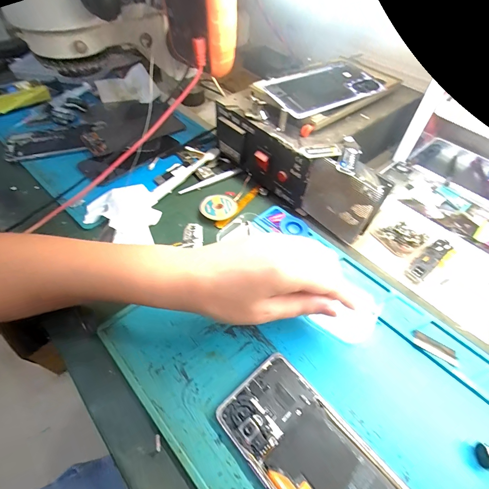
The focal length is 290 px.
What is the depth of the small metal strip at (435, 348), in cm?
26.6
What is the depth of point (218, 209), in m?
0.358
